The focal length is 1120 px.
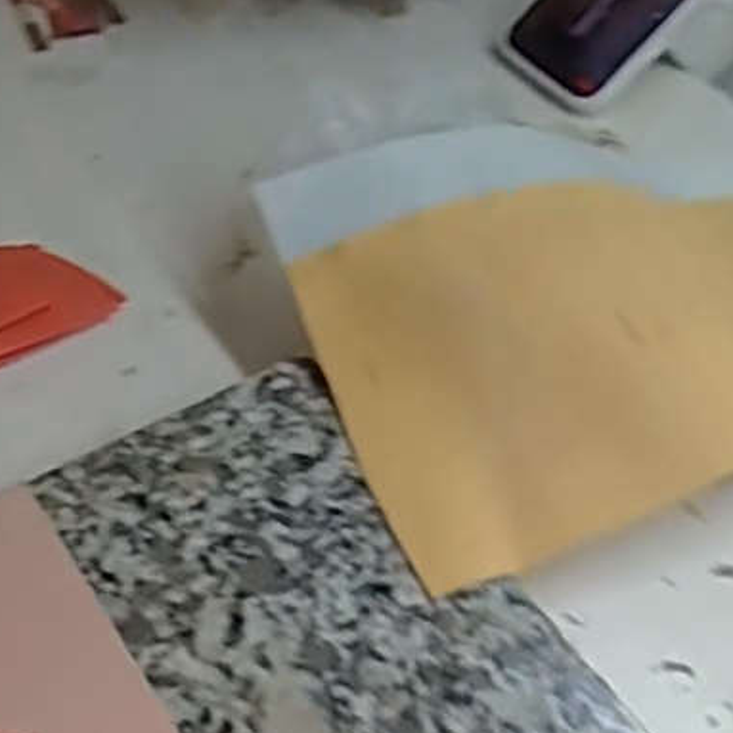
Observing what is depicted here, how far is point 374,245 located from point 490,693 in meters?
0.184

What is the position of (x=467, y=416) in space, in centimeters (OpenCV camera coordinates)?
(3.7, 1.8, 41.3)

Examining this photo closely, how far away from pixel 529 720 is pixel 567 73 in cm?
39.0

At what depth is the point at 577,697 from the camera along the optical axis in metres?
0.357

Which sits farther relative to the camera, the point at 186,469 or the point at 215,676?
the point at 186,469

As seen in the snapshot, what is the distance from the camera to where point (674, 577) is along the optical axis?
41.6cm

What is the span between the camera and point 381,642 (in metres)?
0.366

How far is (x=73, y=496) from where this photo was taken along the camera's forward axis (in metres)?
0.397

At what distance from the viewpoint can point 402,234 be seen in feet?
1.473

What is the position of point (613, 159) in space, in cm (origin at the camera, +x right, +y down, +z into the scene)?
(13.1, -10.9, 59.1)

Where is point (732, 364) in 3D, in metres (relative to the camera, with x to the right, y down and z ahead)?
(0.151, -0.001, 0.464)

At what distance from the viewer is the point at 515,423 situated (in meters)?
0.413

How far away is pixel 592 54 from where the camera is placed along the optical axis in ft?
2.022

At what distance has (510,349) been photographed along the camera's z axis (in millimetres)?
422

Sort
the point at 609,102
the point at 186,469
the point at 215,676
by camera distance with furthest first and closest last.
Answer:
the point at 609,102, the point at 186,469, the point at 215,676

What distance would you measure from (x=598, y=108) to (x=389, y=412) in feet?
0.894

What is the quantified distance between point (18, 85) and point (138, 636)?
1.250ft

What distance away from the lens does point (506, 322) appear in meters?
0.426

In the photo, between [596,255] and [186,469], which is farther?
[596,255]

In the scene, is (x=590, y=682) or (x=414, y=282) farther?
(x=414, y=282)

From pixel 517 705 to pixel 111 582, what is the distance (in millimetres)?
139

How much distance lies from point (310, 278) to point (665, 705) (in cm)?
20.8

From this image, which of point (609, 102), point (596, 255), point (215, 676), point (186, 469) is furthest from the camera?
point (609, 102)
